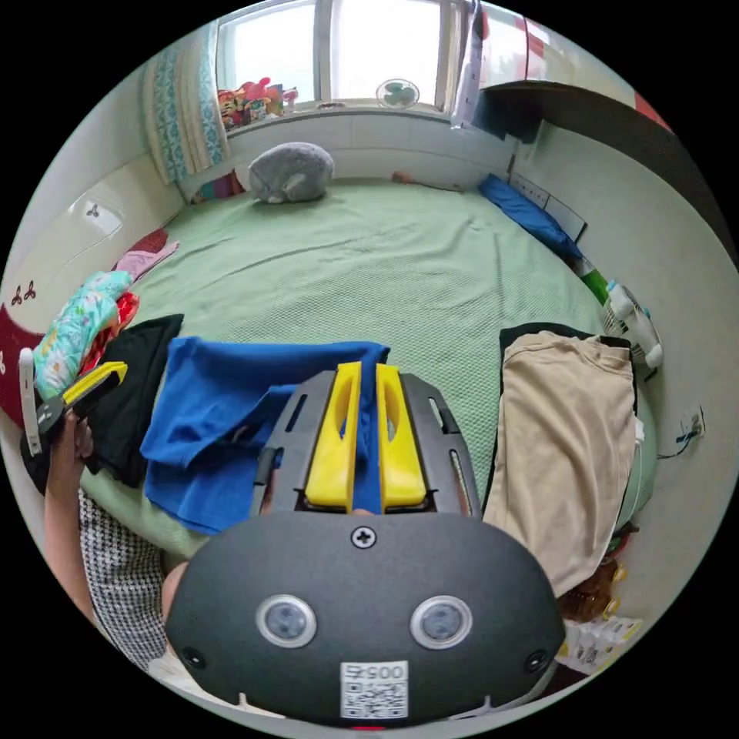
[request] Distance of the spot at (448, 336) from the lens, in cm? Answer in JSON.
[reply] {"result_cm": 35.8}
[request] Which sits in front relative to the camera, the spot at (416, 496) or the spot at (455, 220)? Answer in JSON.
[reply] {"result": "spot at (416, 496)"}
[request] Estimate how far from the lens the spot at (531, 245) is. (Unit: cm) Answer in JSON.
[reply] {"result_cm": 58.4}
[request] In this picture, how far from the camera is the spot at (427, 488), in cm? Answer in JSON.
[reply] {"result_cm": 6.2}
